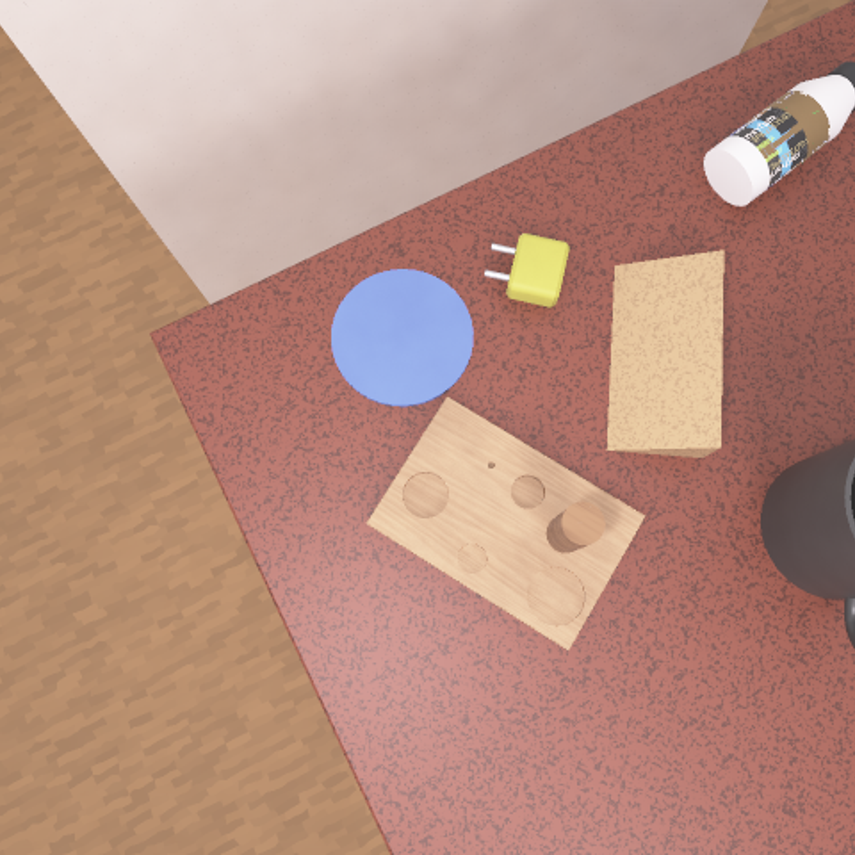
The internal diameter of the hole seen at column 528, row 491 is 2.1 centimeters.
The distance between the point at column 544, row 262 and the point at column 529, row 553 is 18.4 centimeters.
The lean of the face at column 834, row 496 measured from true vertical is 0°.
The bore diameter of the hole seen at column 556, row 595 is 3.5 centimeters.
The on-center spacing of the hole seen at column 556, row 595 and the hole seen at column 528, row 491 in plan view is 6.5 centimeters.
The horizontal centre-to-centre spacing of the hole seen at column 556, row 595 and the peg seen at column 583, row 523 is 3.8 centimeters.
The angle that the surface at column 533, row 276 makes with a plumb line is 89°.
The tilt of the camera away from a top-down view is 12°.
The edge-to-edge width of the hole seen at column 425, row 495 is 2.9 centimeters.
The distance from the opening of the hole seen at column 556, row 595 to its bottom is 0.3 centimeters.
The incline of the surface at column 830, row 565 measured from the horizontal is 90°.
